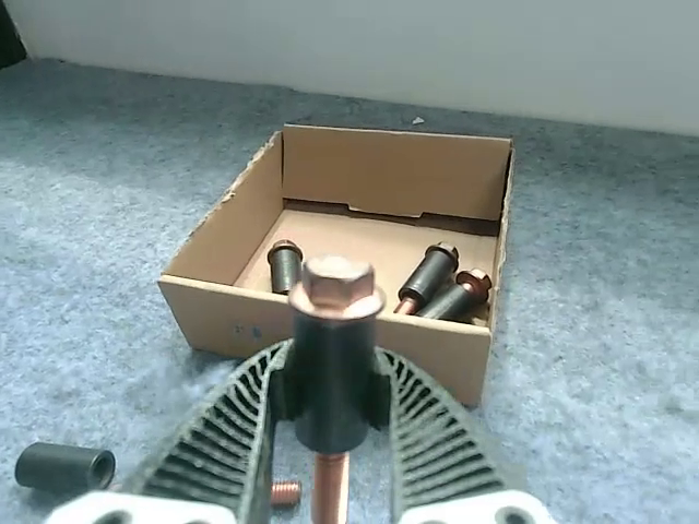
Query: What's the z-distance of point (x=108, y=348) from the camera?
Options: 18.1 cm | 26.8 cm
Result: 26.8 cm
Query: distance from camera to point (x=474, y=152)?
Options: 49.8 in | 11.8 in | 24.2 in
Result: 11.8 in
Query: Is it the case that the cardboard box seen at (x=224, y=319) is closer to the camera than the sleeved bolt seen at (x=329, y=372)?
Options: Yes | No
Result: No
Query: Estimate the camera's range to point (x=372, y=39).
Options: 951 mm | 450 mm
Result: 450 mm
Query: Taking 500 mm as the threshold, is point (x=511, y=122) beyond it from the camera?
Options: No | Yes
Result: No
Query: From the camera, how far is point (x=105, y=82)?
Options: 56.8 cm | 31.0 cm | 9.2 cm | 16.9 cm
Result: 56.8 cm
